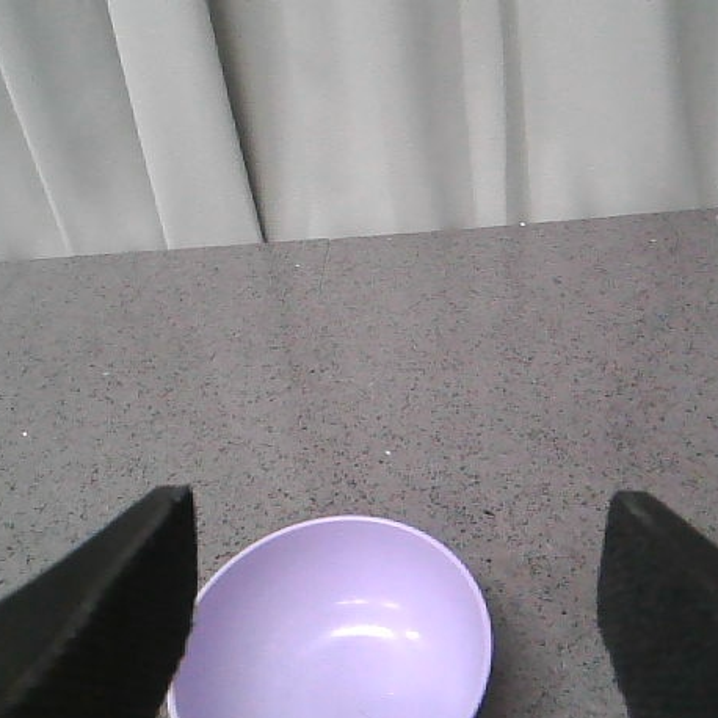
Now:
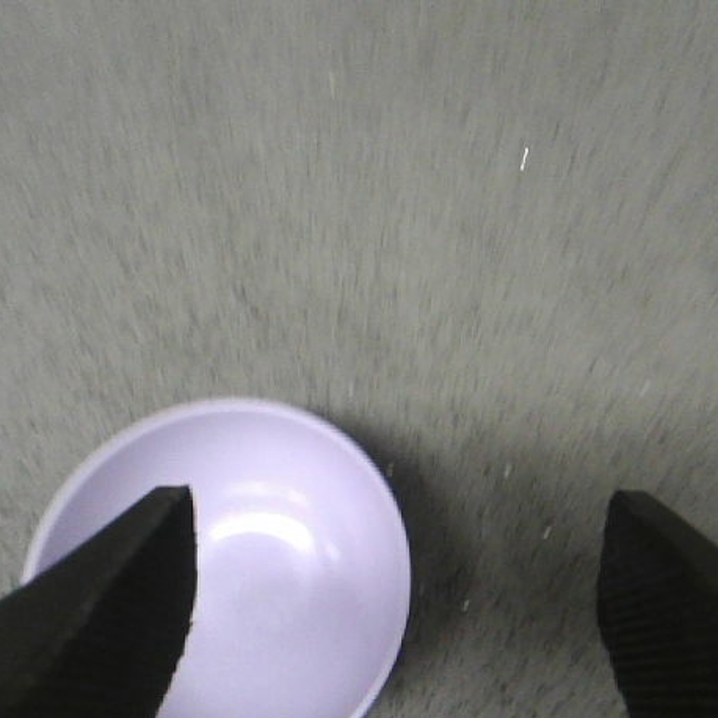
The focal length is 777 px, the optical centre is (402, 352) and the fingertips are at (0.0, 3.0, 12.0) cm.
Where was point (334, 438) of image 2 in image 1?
[426, 535]
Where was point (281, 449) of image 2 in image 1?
[382, 555]
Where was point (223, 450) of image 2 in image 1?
[335, 559]
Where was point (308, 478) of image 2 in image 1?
[403, 585]
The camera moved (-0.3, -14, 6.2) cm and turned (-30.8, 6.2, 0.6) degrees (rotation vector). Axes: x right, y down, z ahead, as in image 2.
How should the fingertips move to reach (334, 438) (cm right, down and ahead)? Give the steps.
Match in image 1: (426, 535)
Lens distortion: small
With the camera's turn undone = (426, 535) rotated by (30.8, -6.2, -0.6) degrees = (339, 106)
Parallax in y = 106 - 438 = -332 px
Pixels from centre = 106 - 352 = -246 px
Depth = (focal length * move down - pixels from centre * move ahead) / parallax = (777 * (-14) - (-246) * 6.2) / (-332) = (-10878 - (-1525.2)) / (-332) = -9352.8 / (-332) = 28.2 cm
Right of the camera = (x - centre x) * depth / focal length = (334 - 402) * 28.2 / 777 = -2.5 cm
Down from the camera = (y - centre y) * depth / focal length = (438 - 352) * 28.2 / 777 = 3.1 cm
From the fingertips = (right, down, depth) - fingertips = (-2.5, 3.1, 28.2) - (0.0, 3.0, 12.0) = (-2.5, 0.1, 16.2) cm
Would closing now pinch that exact spot? no
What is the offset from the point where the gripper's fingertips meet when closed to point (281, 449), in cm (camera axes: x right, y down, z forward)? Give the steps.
Match in image 1: (382, 555)
Lens distortion: small
With the camera's turn undone = (382, 555) rotated by (30.8, -6.2, -0.6) degrees = (295, 127)
Parallax in y = 127 - 449 = -322 px
Pixels from centre = 127 - 352 = -225 px
Depth = (focal length * move down - pixels from centre * move ahead) / parallax = (777 * (-14) - (-225) * 6.2) / (-322) = (-10878 - (-1395)) / (-322) = -9483 / (-322) = 29.5 cm
Right of the camera = (x - centre x) * depth / focal length = (281 - 402) * 29.5 / 777 = -4.6 cm
Down from the camera = (y - centre y) * depth / focal length = (449 - 352) * 29.5 / 777 = 3.7 cm
From the fingertips = (right, down, depth) - fingertips = (-4.6, 3.7, 29.5) - (0.0, 3.0, 12.0) = (-4.6, 0.7, 17.5) cm
Would closing now pinch that exact spot? no
